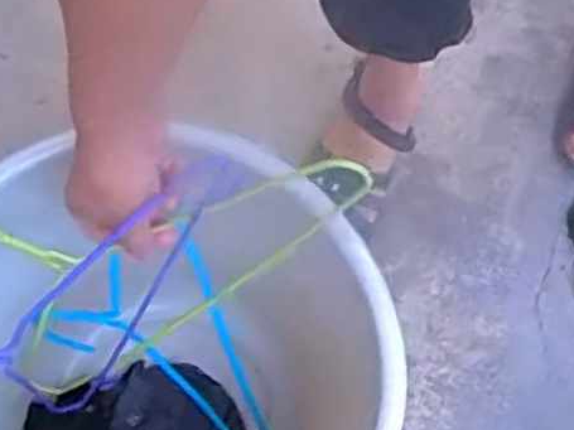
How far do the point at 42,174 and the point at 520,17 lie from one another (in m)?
0.68

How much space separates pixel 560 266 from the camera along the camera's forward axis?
96.0cm

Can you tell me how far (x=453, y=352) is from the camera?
0.91m

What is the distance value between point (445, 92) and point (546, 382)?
35.7cm

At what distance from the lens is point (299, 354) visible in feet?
2.78

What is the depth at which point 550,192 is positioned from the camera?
99.9cm

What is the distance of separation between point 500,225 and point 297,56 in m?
0.31

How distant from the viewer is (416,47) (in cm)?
76.4

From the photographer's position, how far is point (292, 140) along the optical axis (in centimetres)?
102.9

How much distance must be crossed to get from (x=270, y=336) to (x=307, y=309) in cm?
4.5

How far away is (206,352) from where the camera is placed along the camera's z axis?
0.87 meters

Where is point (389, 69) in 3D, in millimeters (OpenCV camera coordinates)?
(105, -147, 891)

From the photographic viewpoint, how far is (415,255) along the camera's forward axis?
94.6 centimetres

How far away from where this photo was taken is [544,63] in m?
1.06

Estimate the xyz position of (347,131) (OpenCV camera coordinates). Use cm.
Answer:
(6.8, -9.1, 96.0)

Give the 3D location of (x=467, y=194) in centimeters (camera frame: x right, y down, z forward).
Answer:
(20.8, -2.2, 98.6)
